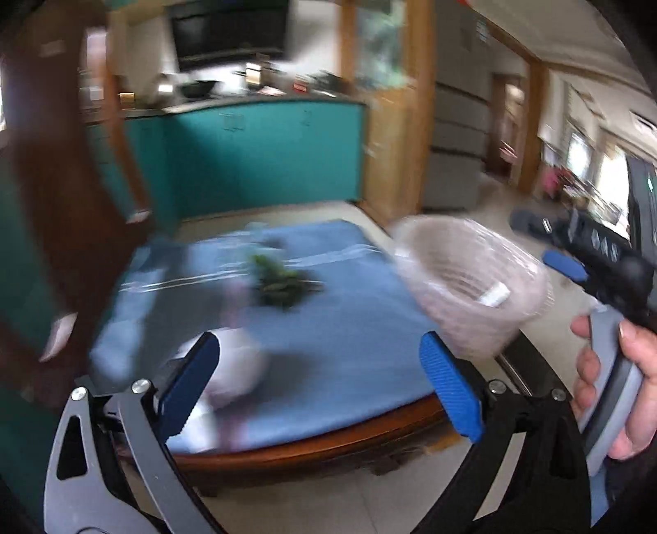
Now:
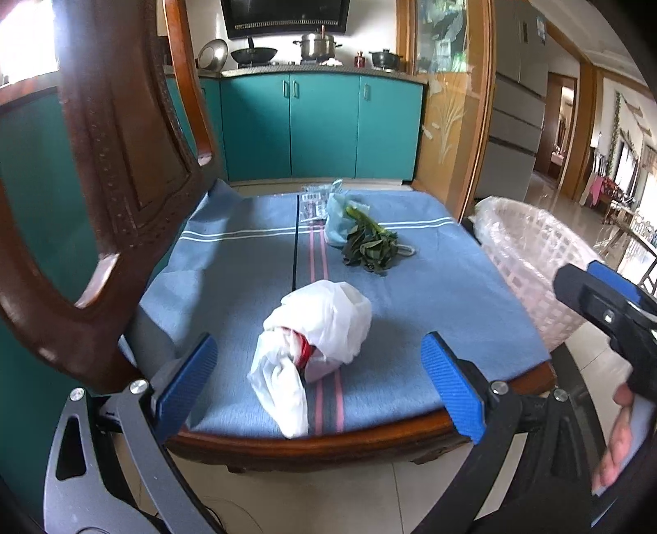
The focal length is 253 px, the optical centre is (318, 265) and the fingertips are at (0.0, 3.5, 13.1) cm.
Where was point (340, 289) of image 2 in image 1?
[232, 335]
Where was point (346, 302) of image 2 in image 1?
[233, 346]
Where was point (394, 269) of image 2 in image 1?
[304, 305]
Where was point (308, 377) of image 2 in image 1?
[217, 405]
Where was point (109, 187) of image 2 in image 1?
[55, 260]
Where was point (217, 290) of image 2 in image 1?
[156, 335]
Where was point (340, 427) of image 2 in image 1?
[243, 445]
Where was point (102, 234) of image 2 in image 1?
[54, 298]
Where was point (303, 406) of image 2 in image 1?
[209, 428]
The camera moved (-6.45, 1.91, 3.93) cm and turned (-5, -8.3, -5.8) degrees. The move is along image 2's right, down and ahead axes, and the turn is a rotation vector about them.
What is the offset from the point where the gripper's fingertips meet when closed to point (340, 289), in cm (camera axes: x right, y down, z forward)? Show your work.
Match in image 1: (232, 335)
Lens distortion: too large to triangulate
Depth ≈ 16.9 cm
Right of the camera = (x - centre x) * depth / focal length = (340 - 318) * 16.9 / 253 = 1.5 cm
Down from the camera = (y - centre y) * depth / focal length = (289 - 265) * 16.9 / 253 = 1.6 cm
From the fingertips = (right, down, depth) - fingertips = (1.5, 1.6, 16.9) - (0.0, 3.5, 13.1) = (1.5, -1.9, 3.8) cm
Would closing now pinch that exact spot? no
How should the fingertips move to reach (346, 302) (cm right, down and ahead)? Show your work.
Match in image 1: (233, 346)
Lens distortion: too large to triangulate
Depth ≈ 16.1 cm
Right of the camera = (x - centre x) * depth / focal length = (346 - 318) * 16.1 / 253 = 1.8 cm
Down from the camera = (y - centre y) * depth / focal length = (302 - 265) * 16.1 / 253 = 2.4 cm
From the fingertips = (right, down, depth) - fingertips = (1.8, 2.4, 16.1) - (0.0, 3.5, 13.1) = (1.8, -1.1, 3.0) cm
Would closing now pinch that exact spot? no
